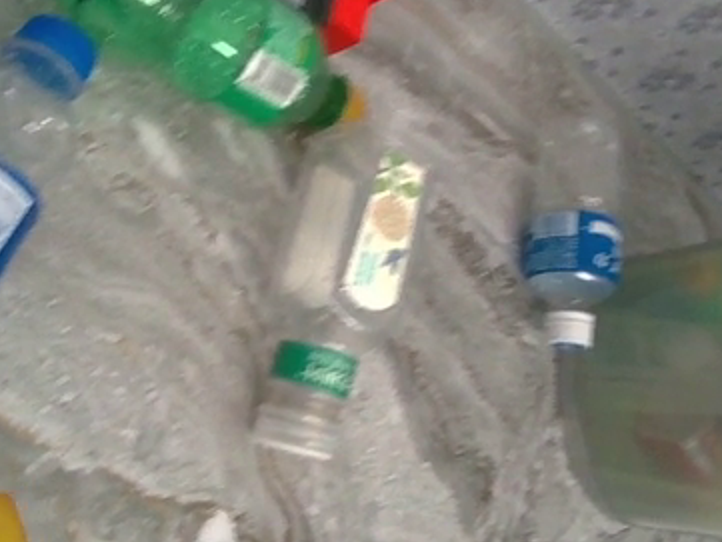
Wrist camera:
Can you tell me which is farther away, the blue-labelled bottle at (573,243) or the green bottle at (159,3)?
The blue-labelled bottle

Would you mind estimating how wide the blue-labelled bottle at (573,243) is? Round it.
6 cm

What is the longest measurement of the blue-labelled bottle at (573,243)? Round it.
16 cm

